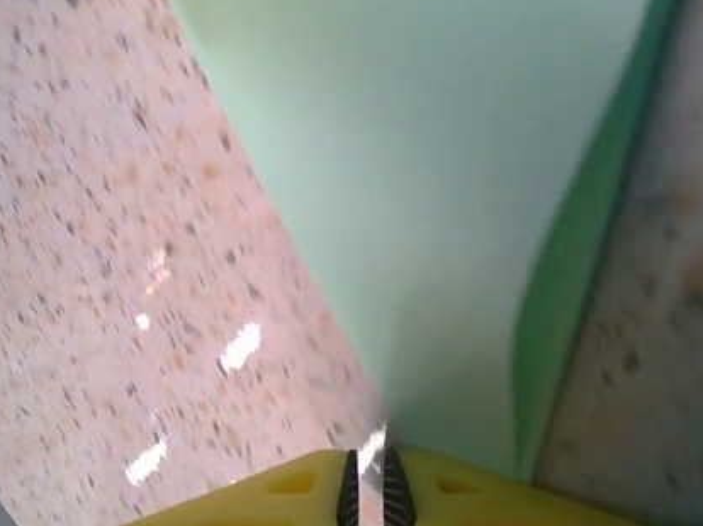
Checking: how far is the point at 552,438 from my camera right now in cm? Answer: 7.5cm
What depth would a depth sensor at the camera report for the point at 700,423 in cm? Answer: 6.3cm
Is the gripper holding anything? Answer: No, nothing can be seen held between its fingertips.
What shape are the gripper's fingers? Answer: They taper toward ridged tips that face each other.
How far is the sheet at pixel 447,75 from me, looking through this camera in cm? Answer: 6.8cm
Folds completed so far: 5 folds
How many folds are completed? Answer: 5 folds have been completed so far.
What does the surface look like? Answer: It is a shiny, pale pinkish surface with dark and tan speckles.
